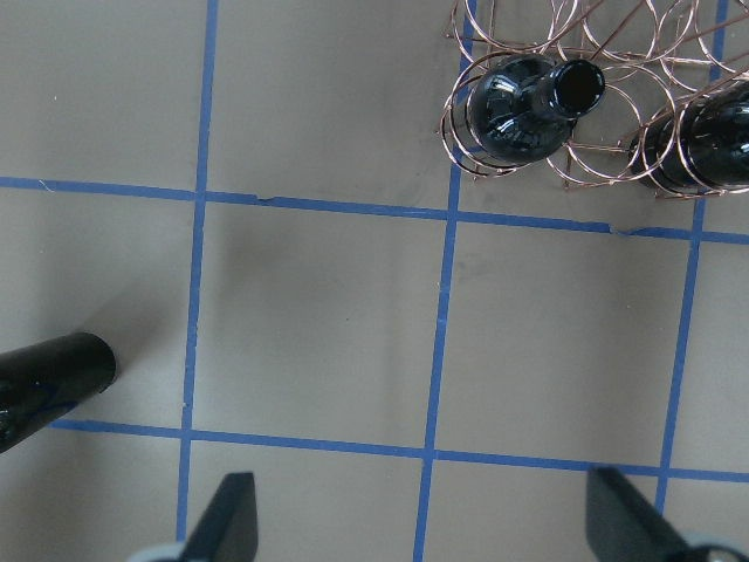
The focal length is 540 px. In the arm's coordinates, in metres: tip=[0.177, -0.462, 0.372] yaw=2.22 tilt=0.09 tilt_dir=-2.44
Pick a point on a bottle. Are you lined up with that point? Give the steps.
Bottle: at (519, 114)
Going straight down, the gripper lands at: (392, 330)
Error right in the image ≈ 0.079 m
Error up in the image ≈ 0.156 m
Image right, in the arm's axes = (cos(yaw), sin(yaw)) = (cos(2.22), sin(2.22)) = (-0.605, 0.797)
Image up, in the arm's axes = (-sin(yaw), cos(yaw)) = (-0.797, -0.605)
Move = error right * image right + error up * image up = 0.079 * (-0.605, 0.797) + 0.156 * (-0.797, -0.605) = (-0.172, -0.031) m
New position = tip + move = (0.177, -0.462) + (-0.172, -0.031) = (0.005, -0.493) m
Distance to move = sqrt((-0.172)^2 + (-0.031)^2) = 0.175 m
Lined up (within 0.02 m)? 0.175 >= 0.02, so no
